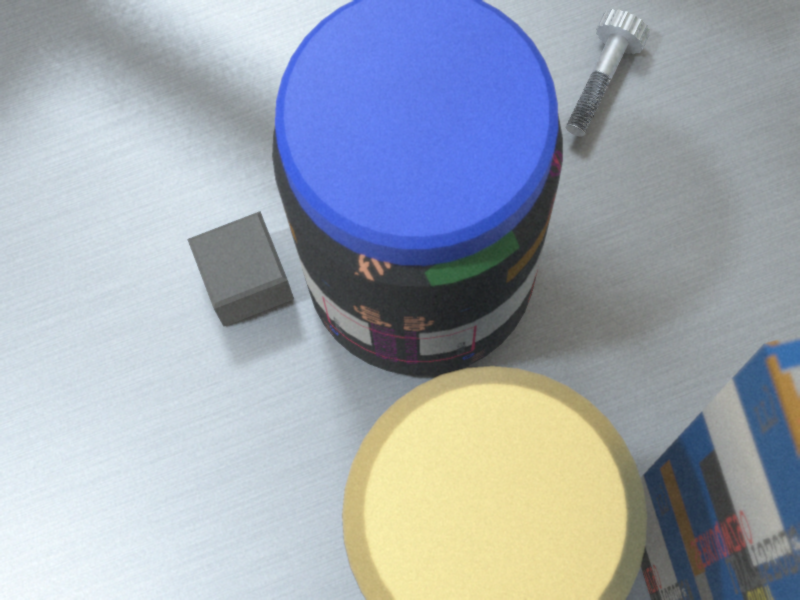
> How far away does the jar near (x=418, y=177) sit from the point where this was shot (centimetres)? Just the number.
29
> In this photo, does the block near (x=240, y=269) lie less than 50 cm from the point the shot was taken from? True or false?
true
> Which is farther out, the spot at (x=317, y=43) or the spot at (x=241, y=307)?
spot at (x=241, y=307)
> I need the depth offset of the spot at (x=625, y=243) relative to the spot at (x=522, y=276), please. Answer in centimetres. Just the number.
7
